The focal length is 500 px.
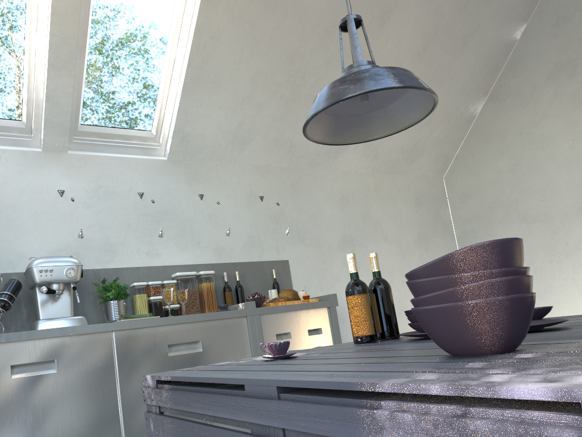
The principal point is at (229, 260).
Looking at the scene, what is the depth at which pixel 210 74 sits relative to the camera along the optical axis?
3803 mm

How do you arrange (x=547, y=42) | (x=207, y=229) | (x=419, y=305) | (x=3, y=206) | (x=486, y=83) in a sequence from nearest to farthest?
1. (x=419, y=305)
2. (x=3, y=206)
3. (x=207, y=229)
4. (x=547, y=42)
5. (x=486, y=83)

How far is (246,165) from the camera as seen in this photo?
4462 mm

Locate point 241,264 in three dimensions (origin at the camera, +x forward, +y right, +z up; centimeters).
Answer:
(422, 10, -3)

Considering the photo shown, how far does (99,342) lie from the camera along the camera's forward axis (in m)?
3.00

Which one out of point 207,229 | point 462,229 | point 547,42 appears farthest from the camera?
point 462,229

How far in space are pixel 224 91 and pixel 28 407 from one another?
269 centimetres

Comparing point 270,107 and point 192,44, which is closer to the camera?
point 192,44

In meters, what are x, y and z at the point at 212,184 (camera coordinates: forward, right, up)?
(4.25, -0.14, 0.65)

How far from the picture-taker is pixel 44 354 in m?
2.84

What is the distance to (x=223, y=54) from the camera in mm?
3751

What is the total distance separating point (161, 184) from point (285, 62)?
141cm

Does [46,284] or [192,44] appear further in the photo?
[192,44]

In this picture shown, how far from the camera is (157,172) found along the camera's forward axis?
402cm

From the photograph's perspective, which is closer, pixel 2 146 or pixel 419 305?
pixel 419 305

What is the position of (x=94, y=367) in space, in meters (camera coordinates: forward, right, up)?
(2.96, -0.81, -0.63)

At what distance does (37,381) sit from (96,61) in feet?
7.36

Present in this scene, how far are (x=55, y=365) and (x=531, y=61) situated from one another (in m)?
5.15

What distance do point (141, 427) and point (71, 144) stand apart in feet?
6.96

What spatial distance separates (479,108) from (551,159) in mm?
966

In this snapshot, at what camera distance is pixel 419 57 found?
4.57 m

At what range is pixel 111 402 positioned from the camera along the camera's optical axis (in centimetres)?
297

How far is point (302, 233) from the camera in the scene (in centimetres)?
462
